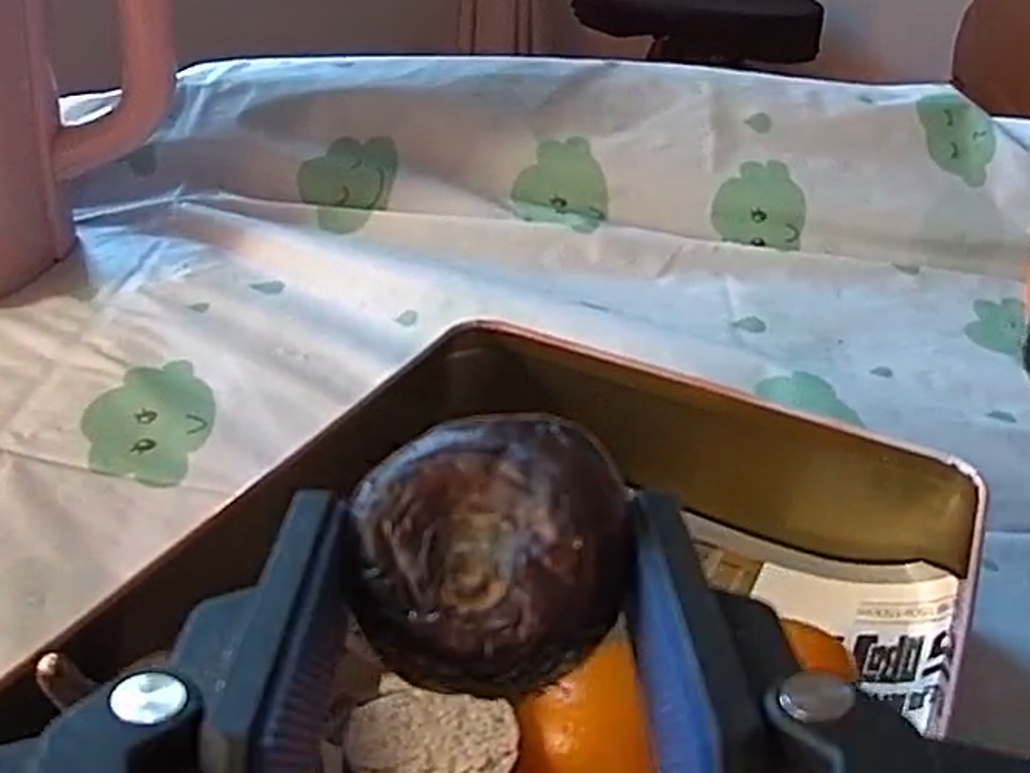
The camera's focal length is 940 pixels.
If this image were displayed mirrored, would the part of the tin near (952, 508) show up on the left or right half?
left

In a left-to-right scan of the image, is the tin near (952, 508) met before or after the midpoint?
after

